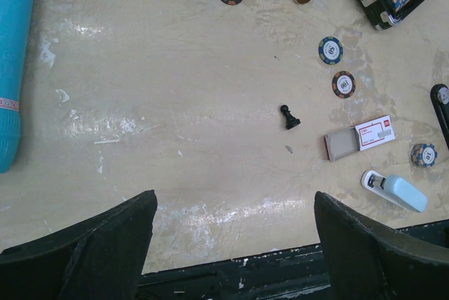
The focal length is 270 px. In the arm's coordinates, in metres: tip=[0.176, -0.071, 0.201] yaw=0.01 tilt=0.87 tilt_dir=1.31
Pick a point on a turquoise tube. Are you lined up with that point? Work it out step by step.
Turquoise tube: pixel (5, 21)
Where the gripper would land, going straight down: (195, 169)
Offset right in the picture ≈ -0.177 m
Offset up in the picture ≈ 0.142 m
Picture right, in the arm's axes = (cos(yaw), sin(yaw)) = (cos(0.01), sin(0.01)) = (1.000, 0.010)
Picture up, in the arm's axes = (-sin(yaw), cos(yaw)) = (-0.010, 1.000)
Move = offset right × picture right + offset up × picture up = -0.177 × (1.000, 0.010) + 0.142 × (-0.010, 1.000) = (-0.178, 0.140) m
Goal = tip + move = (0.176, -0.071) + (-0.178, 0.140) = (-0.002, 0.069) m
Distance to move = √((-0.178)² + 0.140²) = 0.226 m
Lined up (within 0.02 m)? 0.226 ≥ 0.02, so no
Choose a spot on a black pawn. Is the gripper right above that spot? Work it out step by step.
Black pawn: pixel (292, 121)
Where the gripper would land, going straight down: (195, 169)
Offset right in the picture ≈ 0.126 m
Offset up in the picture ≈ 0.062 m
Picture right, in the arm's axes = (cos(yaw), sin(yaw)) = (cos(0.01), sin(0.01)) = (1.000, 0.010)
Picture up, in the arm's axes = (-sin(yaw), cos(yaw)) = (-0.010, 1.000)
Move = offset right × picture right + offset up × picture up = 0.126 × (1.000, 0.010) + 0.062 × (-0.010, 1.000) = (0.125, 0.063) m
Goal = tip + move = (0.176, -0.071) + (0.125, 0.063) = (0.301, -0.008) m
Distance to move = √(0.125² + 0.063²) = 0.140 m
Lined up (within 0.02 m)? 0.140 ≥ 0.02, so no
